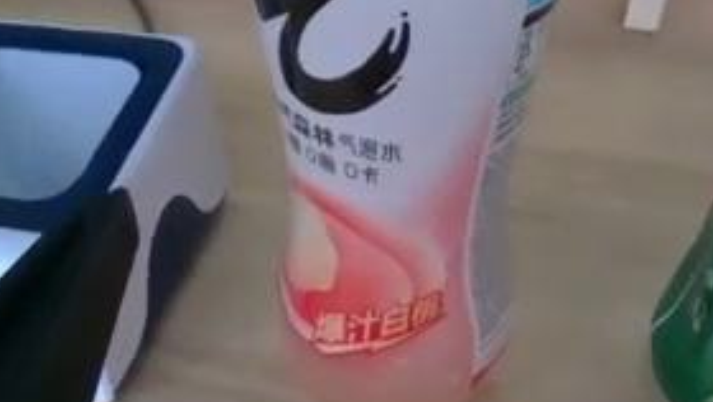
closer one? the spot at (54,334) / the spot at (480,159)
the spot at (54,334)
Give an estimate of the distance between the spot at (612,342) and the spot at (500,164).
approx. 10.8 centimeters
What's the distance between the spot at (1,171) and the spot at (480,159)?
approx. 14.7 centimeters
What's the distance from my viewpoint to the spot at (1,171)?
approx. 25.1 centimeters
How far does the camera sit from the spot at (612,342)?
approx. 26.7 centimeters
